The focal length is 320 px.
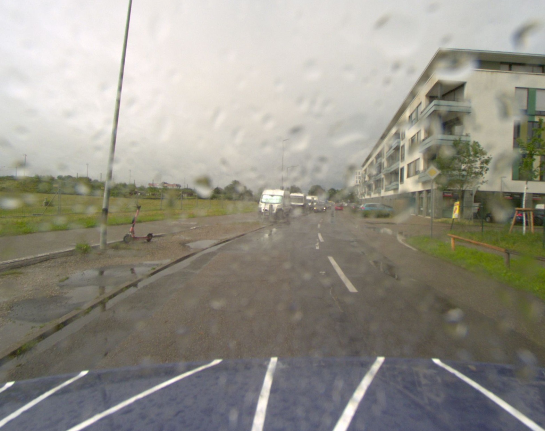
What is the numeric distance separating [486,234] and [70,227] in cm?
1894

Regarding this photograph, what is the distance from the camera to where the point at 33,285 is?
5.83 m

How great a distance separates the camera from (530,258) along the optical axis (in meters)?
9.77

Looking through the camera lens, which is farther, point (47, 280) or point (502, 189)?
point (502, 189)

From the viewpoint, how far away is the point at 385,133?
238 ft

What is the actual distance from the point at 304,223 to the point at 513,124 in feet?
89.7

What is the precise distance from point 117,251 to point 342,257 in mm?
6293

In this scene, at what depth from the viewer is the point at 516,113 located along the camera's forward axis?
108ft

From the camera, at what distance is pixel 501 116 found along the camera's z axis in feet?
107

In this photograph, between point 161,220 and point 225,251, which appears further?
point 161,220

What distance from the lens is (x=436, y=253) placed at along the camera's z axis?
10165 millimetres

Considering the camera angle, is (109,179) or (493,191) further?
(493,191)

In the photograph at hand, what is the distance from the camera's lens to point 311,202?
5764cm

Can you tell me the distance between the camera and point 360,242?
41.5 feet

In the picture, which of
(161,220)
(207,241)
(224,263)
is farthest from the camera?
(161,220)

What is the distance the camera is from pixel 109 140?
8.83 meters

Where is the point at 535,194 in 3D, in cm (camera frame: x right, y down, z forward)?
(2823, -228, 3365)

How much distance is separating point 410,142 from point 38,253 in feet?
154

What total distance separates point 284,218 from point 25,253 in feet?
66.2

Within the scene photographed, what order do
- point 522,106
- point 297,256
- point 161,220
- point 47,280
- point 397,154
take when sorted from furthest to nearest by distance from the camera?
1. point 397,154
2. point 522,106
3. point 161,220
4. point 297,256
5. point 47,280

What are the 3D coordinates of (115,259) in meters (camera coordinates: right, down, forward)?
(-4.12, 1.14, 8.40)

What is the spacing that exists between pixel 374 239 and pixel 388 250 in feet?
10.5

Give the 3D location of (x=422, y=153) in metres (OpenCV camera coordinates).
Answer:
(18.19, -7.48, 37.72)
